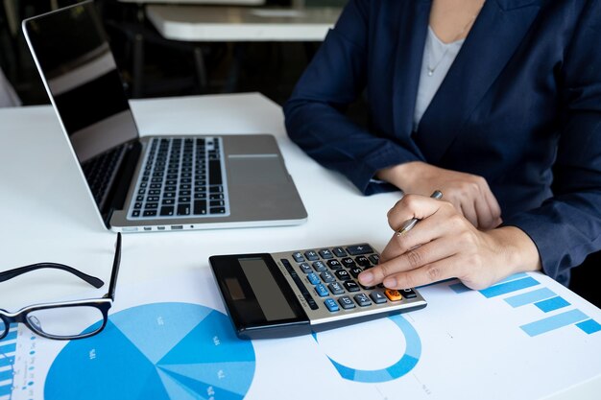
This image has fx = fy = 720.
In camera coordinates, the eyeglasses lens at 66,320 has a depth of 56.8 cm.
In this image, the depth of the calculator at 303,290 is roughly 59.6 cm.
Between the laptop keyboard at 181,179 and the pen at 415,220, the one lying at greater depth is the laptop keyboard.
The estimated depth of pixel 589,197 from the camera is 72.2 cm.
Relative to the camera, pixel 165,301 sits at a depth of 59.9 cm.
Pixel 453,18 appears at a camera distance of 89.6 cm.
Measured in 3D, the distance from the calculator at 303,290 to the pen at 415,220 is 11.8 cm.
